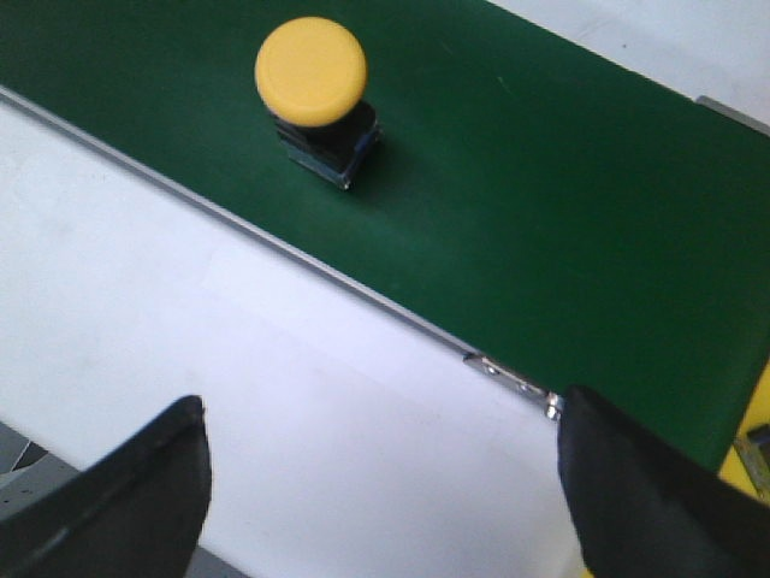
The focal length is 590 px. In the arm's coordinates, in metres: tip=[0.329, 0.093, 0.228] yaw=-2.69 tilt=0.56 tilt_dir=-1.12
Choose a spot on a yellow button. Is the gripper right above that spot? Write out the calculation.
Yellow button: at (311, 60)
Going straight down, the gripper lands at: (394, 411)
Offset right in the image ≈ -0.025 m
Offset up in the image ≈ 0.119 m
Image right, in the arm's axes = (cos(yaw), sin(yaw)) = (cos(-2.69), sin(-2.69)) = (-0.900, -0.436)
Image up, in the arm's axes = (-sin(yaw), cos(yaw)) = (0.436, -0.900)
Move = offset right * image right + offset up * image up = -0.025 * (-0.900, -0.436) + 0.119 * (0.436, -0.900) = (0.074, -0.096) m
New position = tip + move = (0.329, 0.093) + (0.074, -0.096) = (0.403, -0.003) m
Distance to move = sqrt(0.074^2 + (-0.096)^2) = 0.121 m
Lined up (within 0.02 m)? 0.121 >= 0.02, so no
